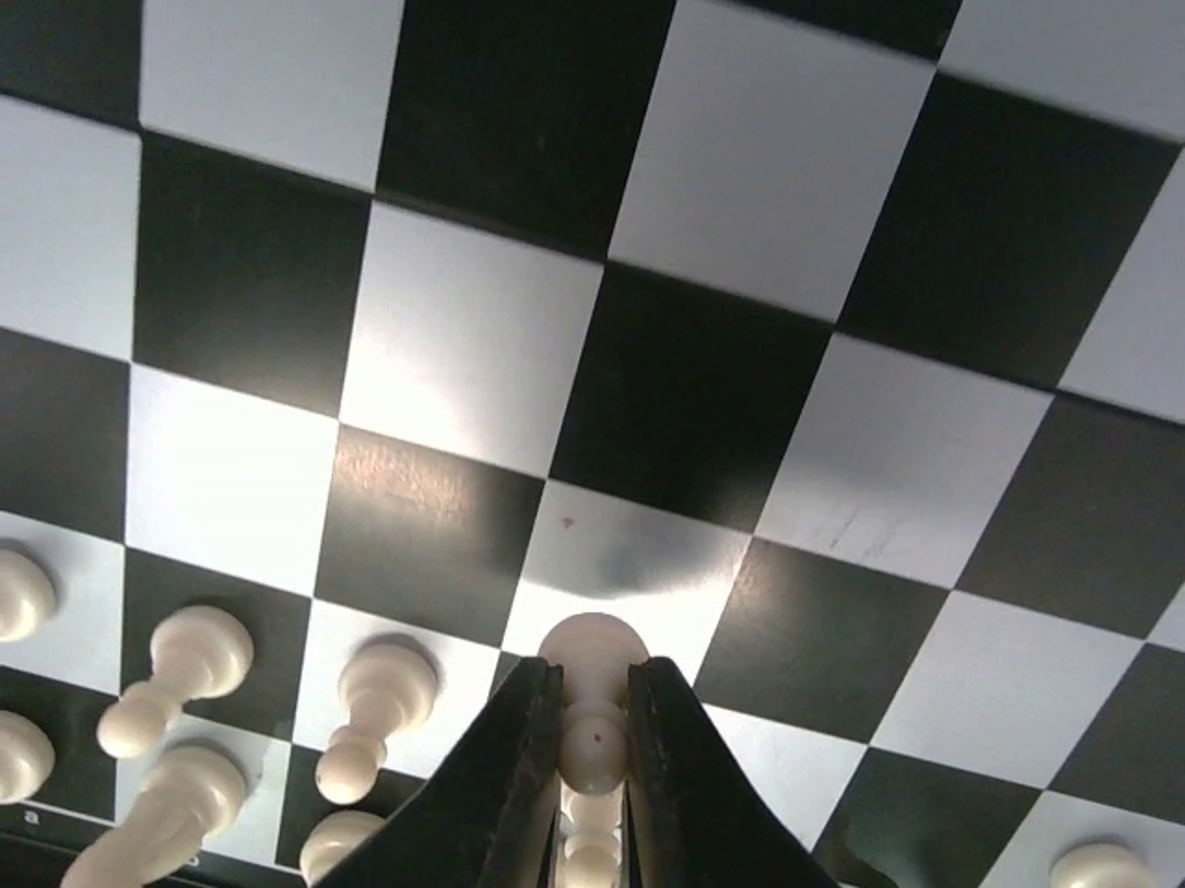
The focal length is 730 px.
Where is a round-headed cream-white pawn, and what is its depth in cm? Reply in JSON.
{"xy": [26, 591], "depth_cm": 11.6}
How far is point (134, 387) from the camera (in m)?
0.106
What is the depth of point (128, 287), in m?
0.101
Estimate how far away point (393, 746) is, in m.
0.126
